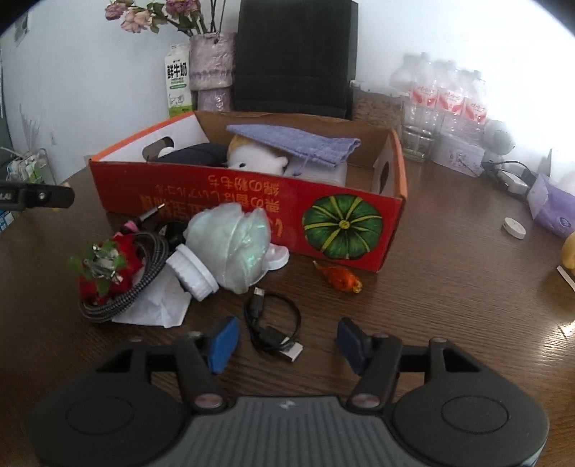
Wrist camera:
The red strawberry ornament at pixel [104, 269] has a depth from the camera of 156 millimetres.
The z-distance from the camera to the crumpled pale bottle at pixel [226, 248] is 162 millimetres.
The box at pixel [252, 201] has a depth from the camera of 200 millimetres.
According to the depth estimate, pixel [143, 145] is 304 millimetres from the camera.
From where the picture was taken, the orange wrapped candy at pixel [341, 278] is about 193 millimetres away.
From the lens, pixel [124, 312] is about 160 millimetres away.
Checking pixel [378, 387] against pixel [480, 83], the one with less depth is pixel [378, 387].
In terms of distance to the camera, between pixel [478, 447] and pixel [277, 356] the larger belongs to pixel [277, 356].
